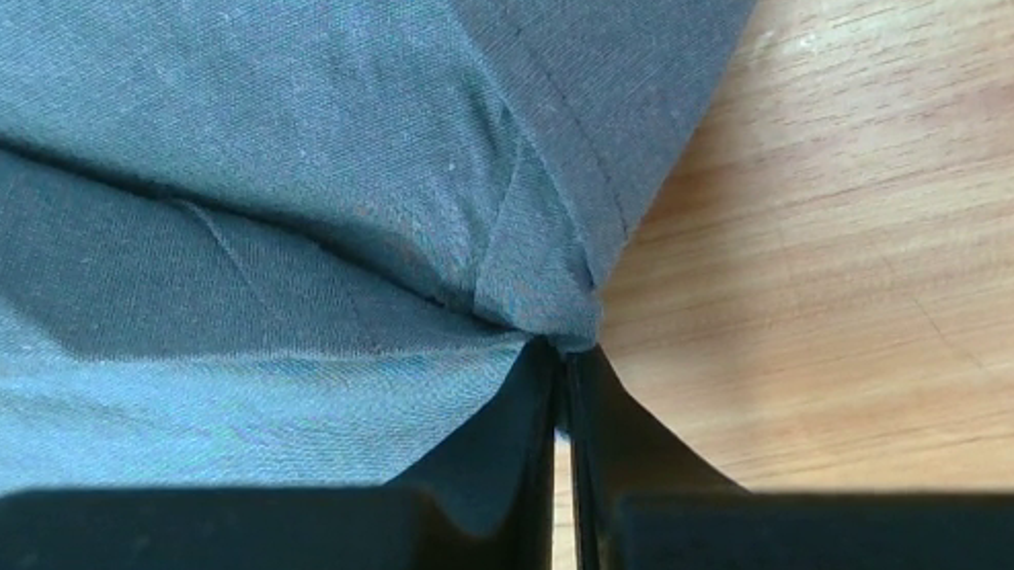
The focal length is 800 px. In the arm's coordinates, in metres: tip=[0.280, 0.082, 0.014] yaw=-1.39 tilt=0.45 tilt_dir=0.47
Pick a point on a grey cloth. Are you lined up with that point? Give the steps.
Grey cloth: pixel (325, 58)
Spot straight below the gripper: (563, 353)
Error right in the picture ≈ -0.038 m
Error up in the picture ≈ 0.054 m
Picture right, in the arm's axes = (cos(yaw), sin(yaw)) = (cos(-1.39), sin(-1.39)) = (0.180, -0.984)
Picture up, in the arm's axes = (-sin(yaw), cos(yaw)) = (0.984, 0.180)
Move = error right · picture right + error up · picture up = -0.038 · (0.180, -0.984) + 0.054 · (0.984, 0.180) = (0.046, 0.047) m
Goal = tip + move = (0.280, 0.082) + (0.046, 0.047) = (0.326, 0.129) m
Distance to move = √(0.046² + 0.047²) = 0.066 m
Lined up (within 0.02 m)? 0.066 ≥ 0.02, so no
